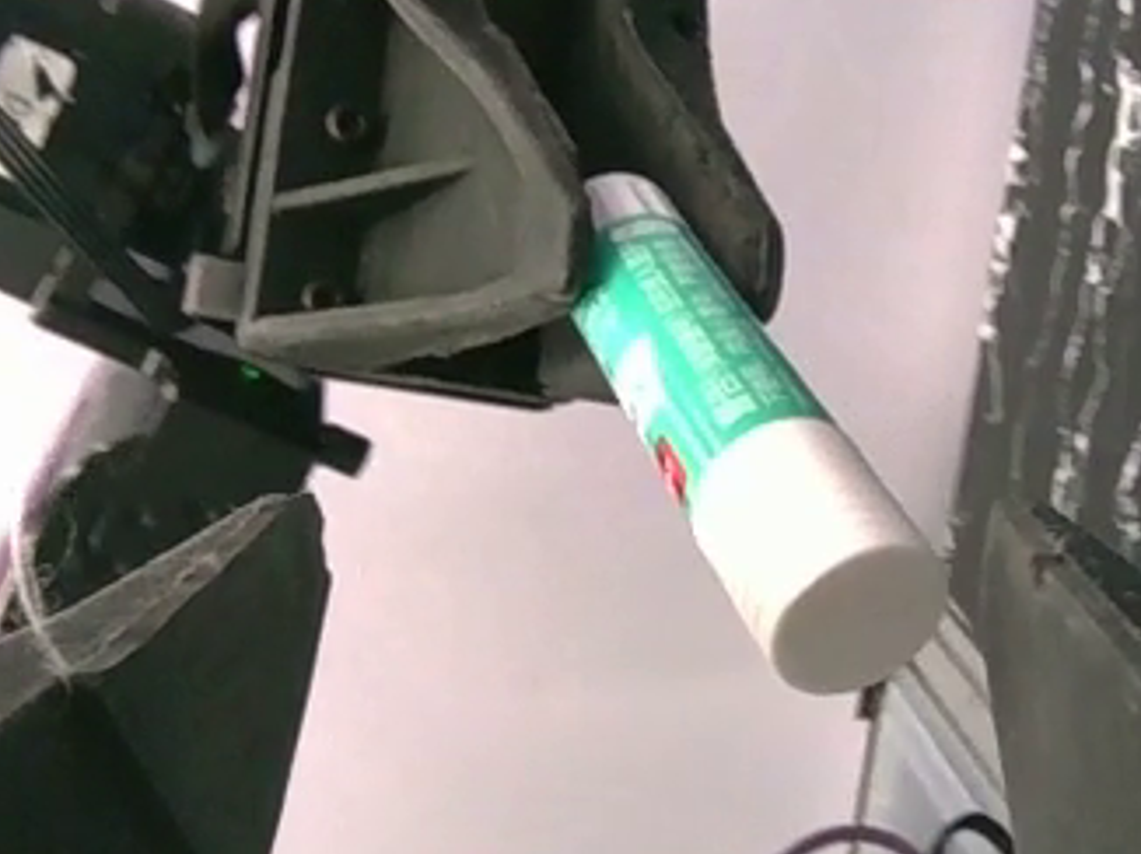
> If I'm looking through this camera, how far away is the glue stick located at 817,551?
Approximately 144 mm
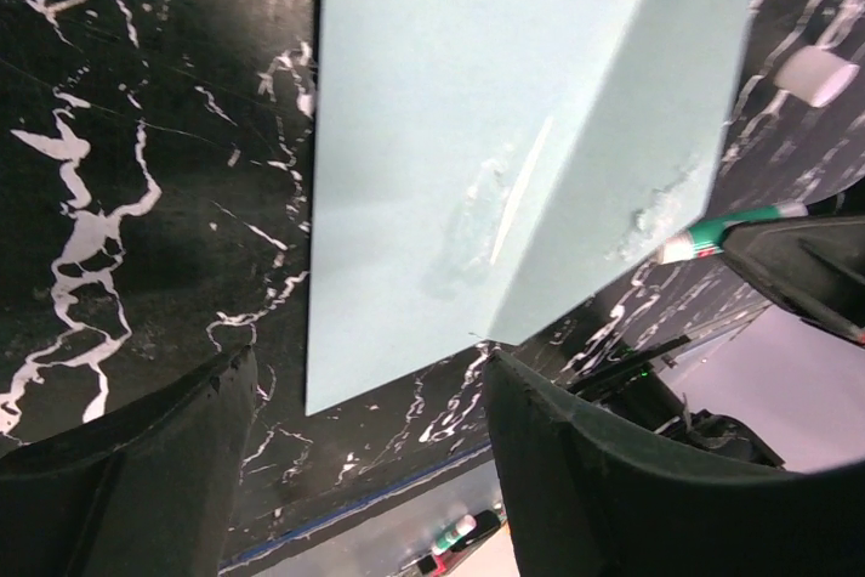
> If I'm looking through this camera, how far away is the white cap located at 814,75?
Approximately 234 mm
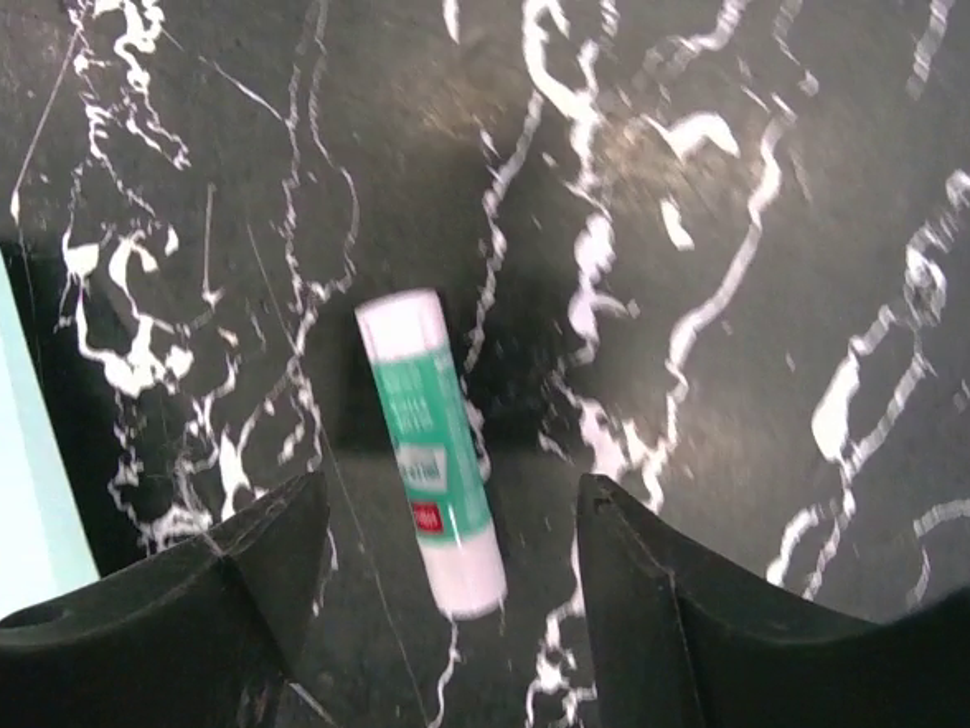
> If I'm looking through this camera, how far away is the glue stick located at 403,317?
Approximately 162 mm
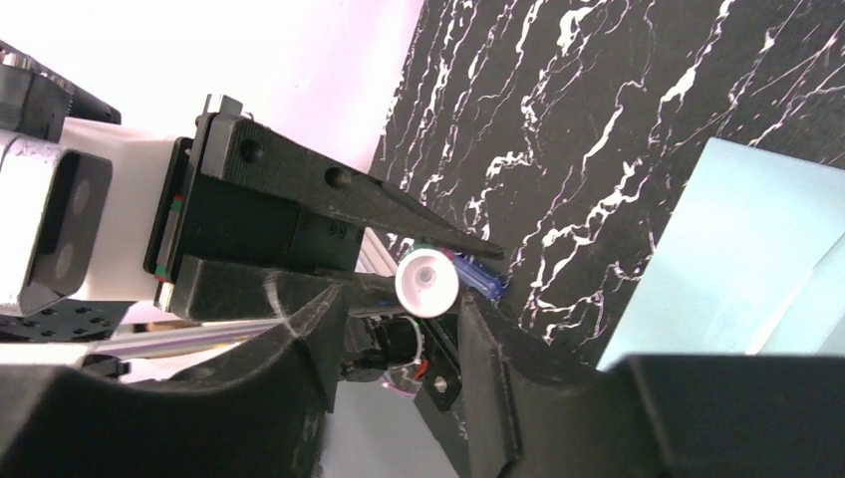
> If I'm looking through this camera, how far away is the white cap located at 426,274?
Approximately 144 mm
